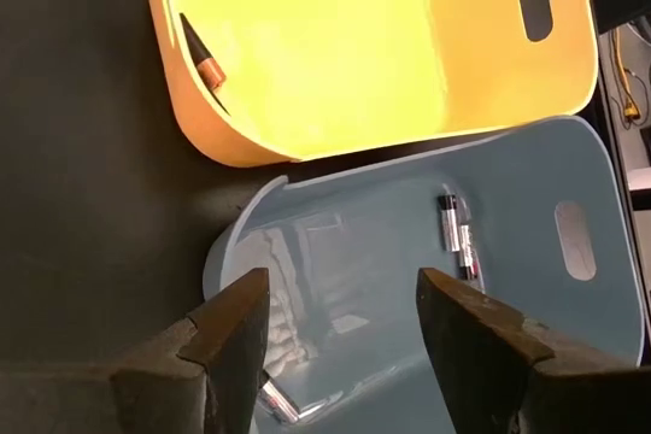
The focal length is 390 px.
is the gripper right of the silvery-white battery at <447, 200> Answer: Nope
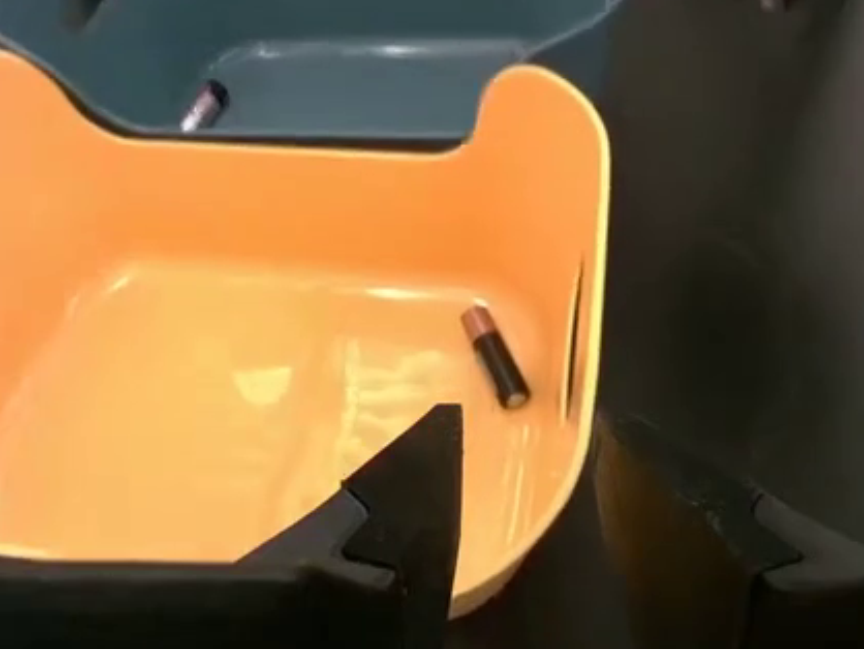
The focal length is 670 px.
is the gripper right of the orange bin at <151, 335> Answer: Yep
